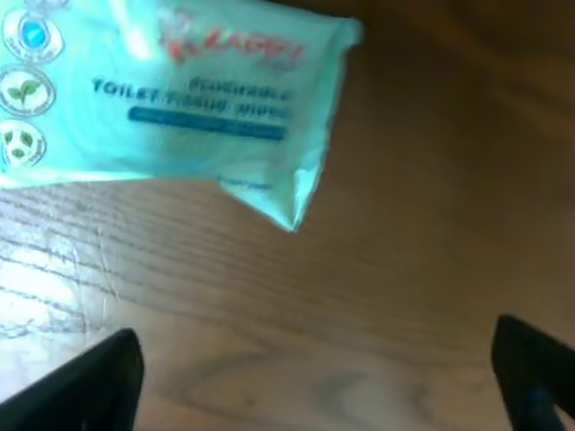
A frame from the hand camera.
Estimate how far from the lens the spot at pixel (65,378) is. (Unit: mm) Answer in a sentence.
The photo places the spot at pixel (65,378) at a depth of 73 mm.
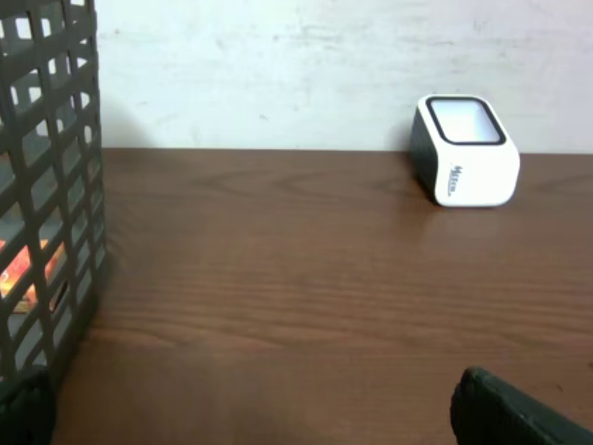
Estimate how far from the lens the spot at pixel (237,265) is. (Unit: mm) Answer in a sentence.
The photo places the spot at pixel (237,265) at a depth of 390 mm.
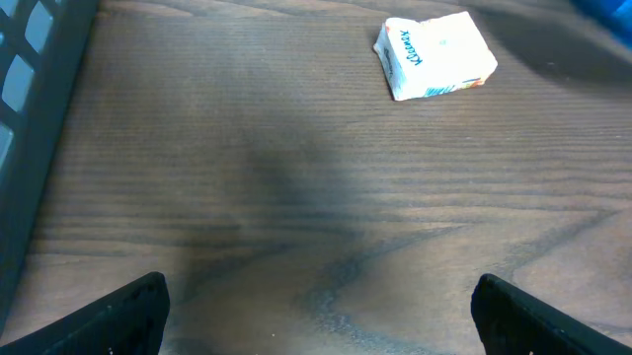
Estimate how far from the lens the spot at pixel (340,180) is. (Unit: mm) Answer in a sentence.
The photo places the spot at pixel (340,180) at a depth of 199 mm.
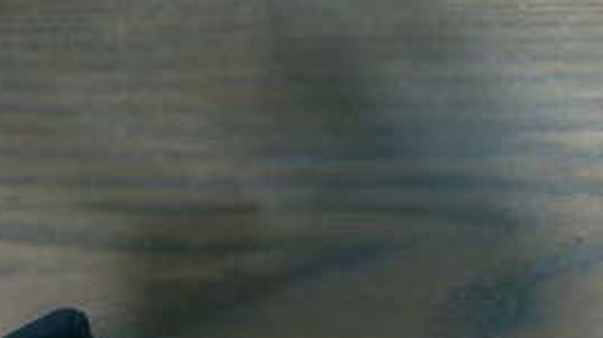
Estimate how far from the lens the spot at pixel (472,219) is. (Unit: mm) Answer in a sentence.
The photo places the spot at pixel (472,219) at a depth of 184 mm.
